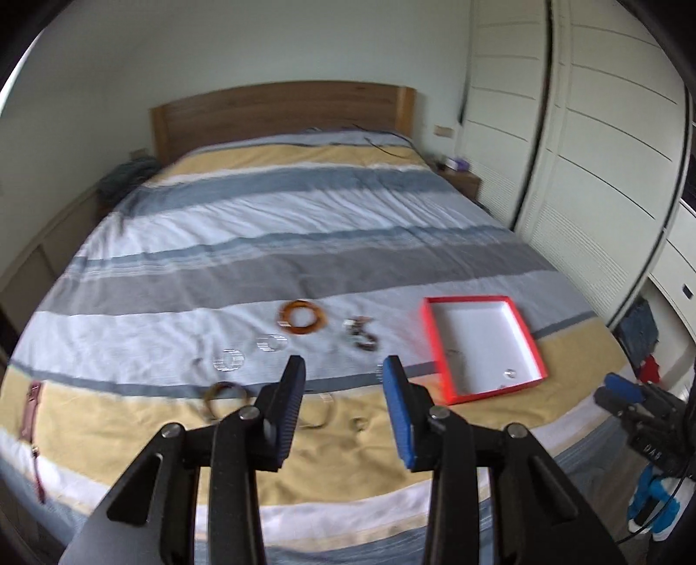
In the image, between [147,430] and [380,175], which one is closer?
[147,430]

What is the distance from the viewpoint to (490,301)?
1.653 feet

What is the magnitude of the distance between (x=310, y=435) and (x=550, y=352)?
492mm

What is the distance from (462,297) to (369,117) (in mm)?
1613

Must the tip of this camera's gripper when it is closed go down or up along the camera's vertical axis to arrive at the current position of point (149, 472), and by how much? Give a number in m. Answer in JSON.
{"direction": "down", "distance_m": 0.017}

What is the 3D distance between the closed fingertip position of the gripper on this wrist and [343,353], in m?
0.31

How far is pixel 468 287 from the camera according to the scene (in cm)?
56.2

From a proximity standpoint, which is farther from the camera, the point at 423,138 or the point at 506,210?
the point at 423,138

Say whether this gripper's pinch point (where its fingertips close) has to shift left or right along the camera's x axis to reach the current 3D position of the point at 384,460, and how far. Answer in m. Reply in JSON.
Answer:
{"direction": "right", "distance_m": 0.054}

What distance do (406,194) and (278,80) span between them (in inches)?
48.07

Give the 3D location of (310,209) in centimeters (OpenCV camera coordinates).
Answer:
(-10.8, -26.8, 82.9)

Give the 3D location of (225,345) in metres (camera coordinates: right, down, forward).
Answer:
(-0.206, 0.092, 0.426)

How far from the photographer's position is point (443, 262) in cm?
63.1

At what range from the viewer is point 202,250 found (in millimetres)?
646

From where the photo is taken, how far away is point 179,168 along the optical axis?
1.16 meters

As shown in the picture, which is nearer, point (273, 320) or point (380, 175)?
point (273, 320)

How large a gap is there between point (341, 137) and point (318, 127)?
27.8 centimetres

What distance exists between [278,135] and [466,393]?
1574mm

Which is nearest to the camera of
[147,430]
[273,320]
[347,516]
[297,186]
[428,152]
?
[347,516]

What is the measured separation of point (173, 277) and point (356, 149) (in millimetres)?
1220

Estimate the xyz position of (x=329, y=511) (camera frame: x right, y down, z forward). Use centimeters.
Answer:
(-1.8, 26.8, 24.5)

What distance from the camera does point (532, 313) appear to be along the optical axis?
0.51 metres

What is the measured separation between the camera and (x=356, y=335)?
18.39 inches

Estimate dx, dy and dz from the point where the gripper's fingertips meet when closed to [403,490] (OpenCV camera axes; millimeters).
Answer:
(76, 221, 140)

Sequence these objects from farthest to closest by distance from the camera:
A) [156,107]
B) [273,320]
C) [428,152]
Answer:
[428,152]
[156,107]
[273,320]

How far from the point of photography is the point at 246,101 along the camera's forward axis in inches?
51.95

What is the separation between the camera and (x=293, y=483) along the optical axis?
0.27 meters
